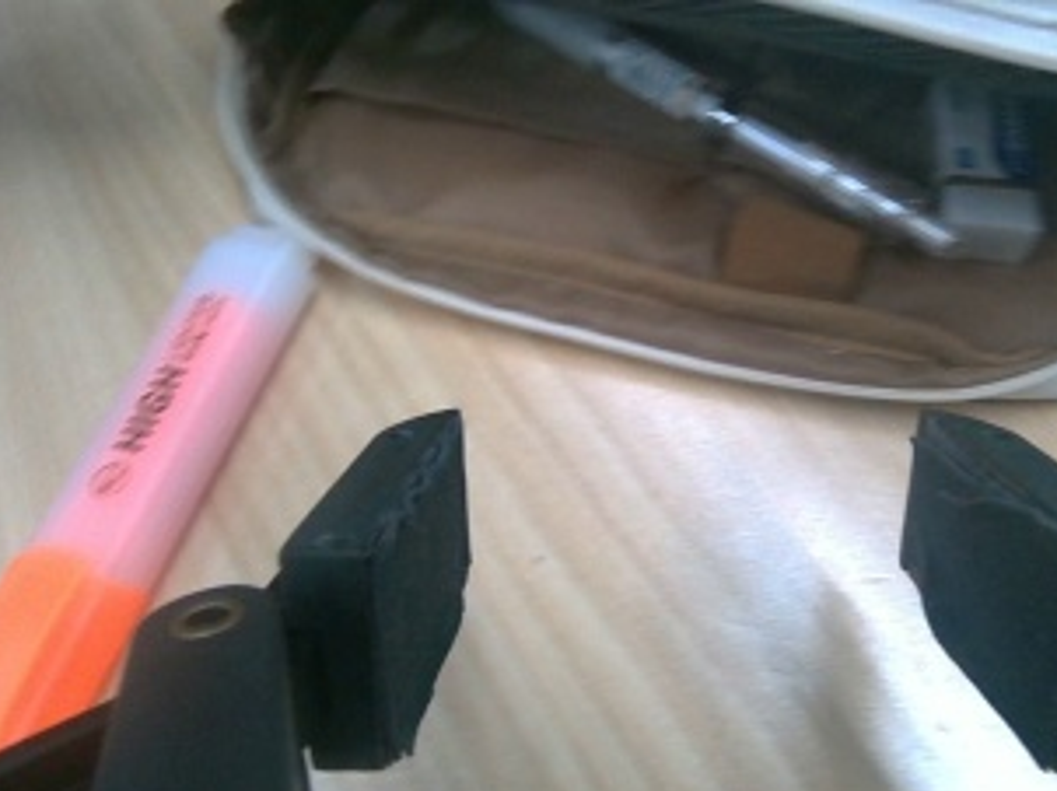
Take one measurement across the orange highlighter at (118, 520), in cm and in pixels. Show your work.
Real size ≈ 2.3 cm
Opposite edges: (67, 487), (170, 553)
Apparent size = sqrt((170 - 67)^2 + (553 - 487)^2) = 122 px
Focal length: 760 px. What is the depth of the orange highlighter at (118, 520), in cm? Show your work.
Depth = focal length * real size / apparent size = 760 * 2.3 / 122 = 14.3 cm
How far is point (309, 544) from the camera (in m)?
0.068
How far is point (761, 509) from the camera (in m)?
0.145
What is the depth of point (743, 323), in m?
0.156
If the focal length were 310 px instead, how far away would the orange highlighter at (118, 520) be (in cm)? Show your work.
Depth = focal length * real size / apparent size = 310 * 2.3 / 122 = 5.8 cm
